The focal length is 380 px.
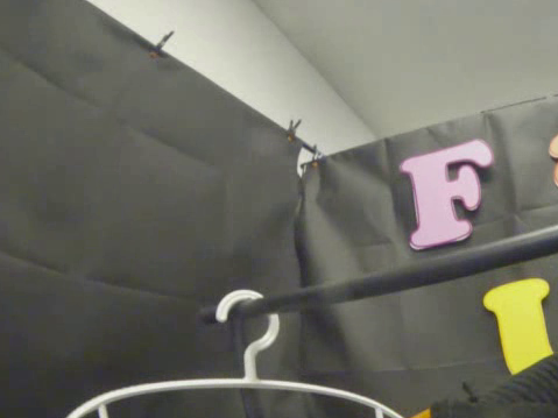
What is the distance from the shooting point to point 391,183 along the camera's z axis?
1166mm

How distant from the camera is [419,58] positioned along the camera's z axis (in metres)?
2.002

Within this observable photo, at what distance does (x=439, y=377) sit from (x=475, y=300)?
0.227 meters

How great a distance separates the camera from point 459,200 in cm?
97.1

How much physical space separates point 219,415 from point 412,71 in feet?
7.399

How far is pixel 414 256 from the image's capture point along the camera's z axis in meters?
1.011

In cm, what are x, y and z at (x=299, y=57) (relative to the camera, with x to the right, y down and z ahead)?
(4.8, -102.6, 213.1)

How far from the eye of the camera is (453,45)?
6.036ft

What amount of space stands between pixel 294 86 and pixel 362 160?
2.899ft

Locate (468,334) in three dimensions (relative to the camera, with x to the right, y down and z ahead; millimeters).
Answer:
(403, 330, 715)

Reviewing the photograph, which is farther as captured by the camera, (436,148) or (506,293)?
(436,148)

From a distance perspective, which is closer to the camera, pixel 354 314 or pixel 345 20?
pixel 354 314

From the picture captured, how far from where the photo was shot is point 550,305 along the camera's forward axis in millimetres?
613

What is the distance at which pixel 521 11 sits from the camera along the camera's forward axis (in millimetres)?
1453

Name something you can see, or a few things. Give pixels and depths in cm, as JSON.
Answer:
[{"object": "rail", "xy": [527, 241], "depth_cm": 18.5}]

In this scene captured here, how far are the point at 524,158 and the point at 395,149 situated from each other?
1.504 ft

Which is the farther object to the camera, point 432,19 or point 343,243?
point 432,19

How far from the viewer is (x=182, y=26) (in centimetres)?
138.3
